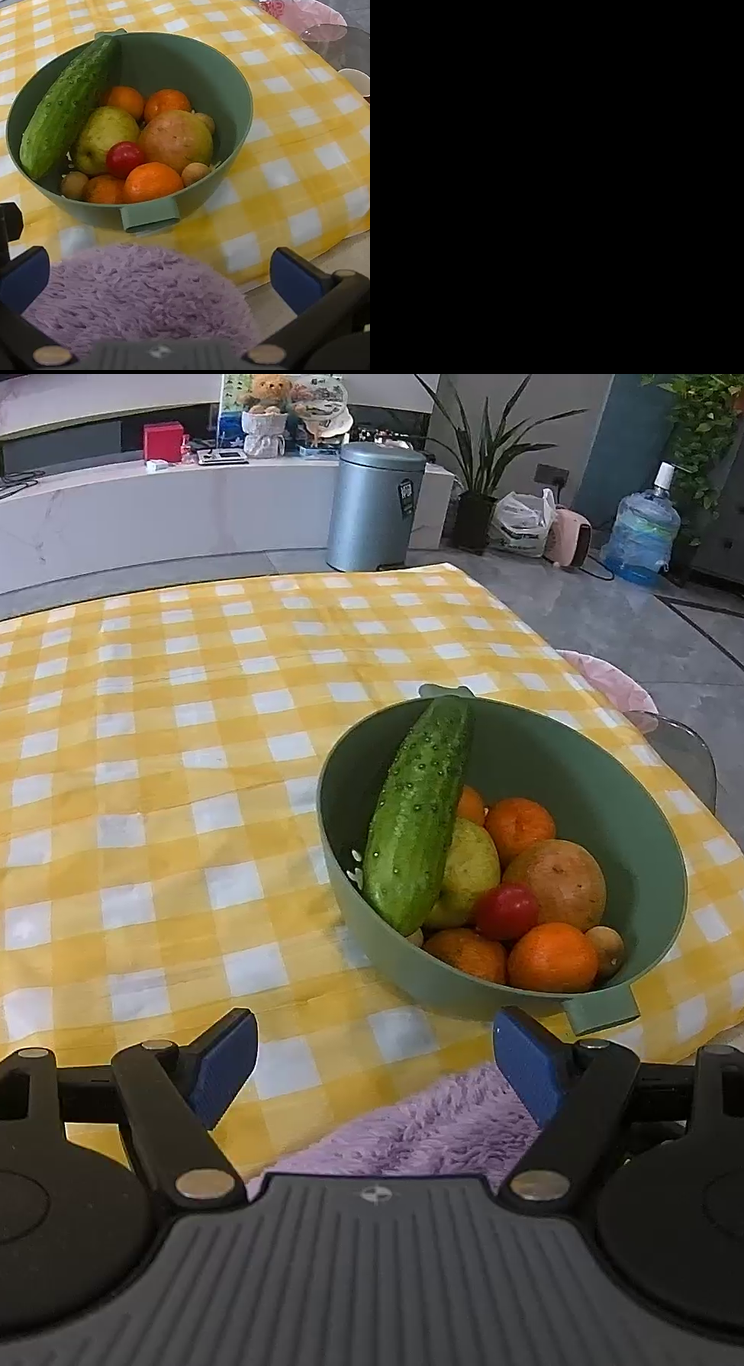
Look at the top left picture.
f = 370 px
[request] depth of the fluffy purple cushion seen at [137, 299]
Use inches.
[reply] about 6.1 in
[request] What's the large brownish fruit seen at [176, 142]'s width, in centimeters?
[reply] about 4.9 cm
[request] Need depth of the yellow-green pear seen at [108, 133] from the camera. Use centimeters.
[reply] about 25.9 cm
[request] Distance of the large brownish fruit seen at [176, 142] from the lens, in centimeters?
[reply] about 25.0 cm
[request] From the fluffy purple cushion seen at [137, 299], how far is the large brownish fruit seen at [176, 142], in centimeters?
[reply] about 12.3 cm
